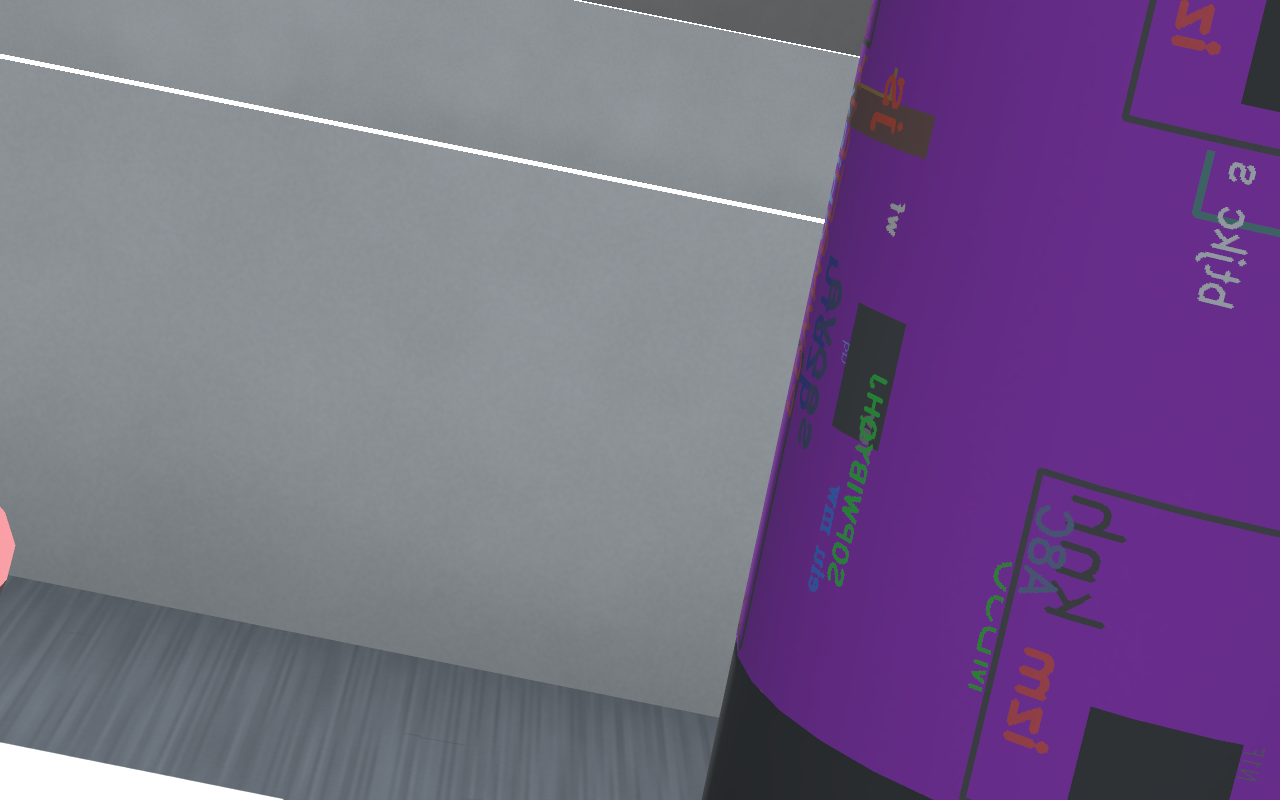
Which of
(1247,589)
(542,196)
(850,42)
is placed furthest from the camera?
(850,42)

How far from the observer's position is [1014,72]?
219 mm

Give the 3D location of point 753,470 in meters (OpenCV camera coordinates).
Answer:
(0.016, 0.010, 0.351)

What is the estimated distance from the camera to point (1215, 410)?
0.212 metres

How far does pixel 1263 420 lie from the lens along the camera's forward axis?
21.1 centimetres

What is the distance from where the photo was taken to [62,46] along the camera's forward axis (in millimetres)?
738

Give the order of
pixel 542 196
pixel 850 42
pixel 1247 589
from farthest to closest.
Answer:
pixel 850 42
pixel 542 196
pixel 1247 589

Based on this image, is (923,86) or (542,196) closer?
(923,86)

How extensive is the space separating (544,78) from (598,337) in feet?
1.303

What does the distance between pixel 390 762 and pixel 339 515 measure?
50 millimetres

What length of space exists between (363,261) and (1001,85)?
0.146 meters

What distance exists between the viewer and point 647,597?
0.355 meters

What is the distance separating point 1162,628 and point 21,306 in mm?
194

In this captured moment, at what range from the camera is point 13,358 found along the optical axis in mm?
352

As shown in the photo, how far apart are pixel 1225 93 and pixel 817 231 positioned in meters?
0.137

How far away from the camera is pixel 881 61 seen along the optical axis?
0.239 metres

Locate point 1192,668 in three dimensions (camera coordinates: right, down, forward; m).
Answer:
(0.049, 0.024, 0.216)

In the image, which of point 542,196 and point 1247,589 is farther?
point 542,196

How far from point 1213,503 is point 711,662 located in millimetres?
152

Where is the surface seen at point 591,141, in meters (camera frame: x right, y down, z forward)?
(-0.015, -0.079, 0.738)

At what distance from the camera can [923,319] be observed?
0.747ft

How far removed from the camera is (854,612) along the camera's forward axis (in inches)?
9.22
